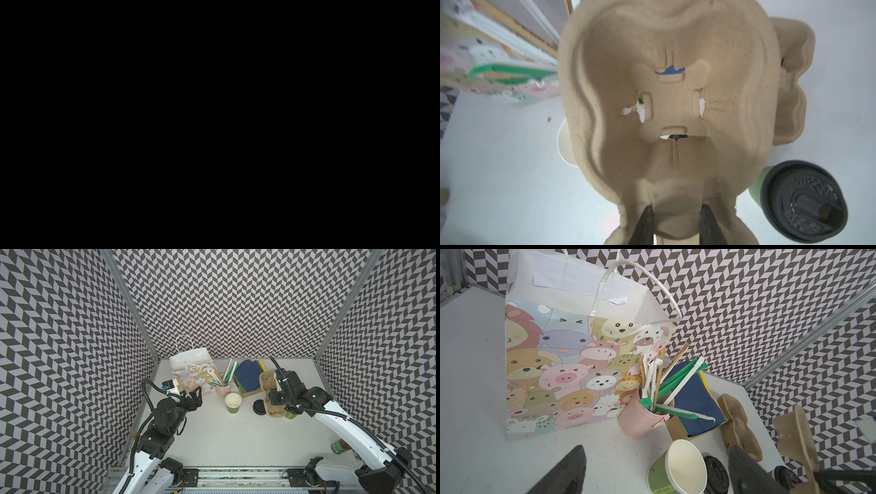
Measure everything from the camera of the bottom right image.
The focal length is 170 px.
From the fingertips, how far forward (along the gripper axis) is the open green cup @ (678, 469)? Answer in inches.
Approx. 5.7 inches.
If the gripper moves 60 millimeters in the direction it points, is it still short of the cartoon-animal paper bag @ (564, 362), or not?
Yes.
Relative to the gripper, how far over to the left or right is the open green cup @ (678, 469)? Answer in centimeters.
Right: 5.7 centimeters.
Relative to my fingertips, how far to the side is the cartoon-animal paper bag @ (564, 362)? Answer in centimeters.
Left: 11.0 centimeters.
